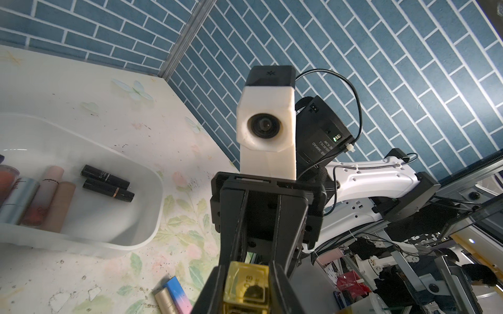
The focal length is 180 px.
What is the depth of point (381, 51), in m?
0.528
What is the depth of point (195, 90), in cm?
75.0
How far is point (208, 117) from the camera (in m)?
0.772
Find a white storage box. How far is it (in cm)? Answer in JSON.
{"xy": [109, 226], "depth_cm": 30.6}
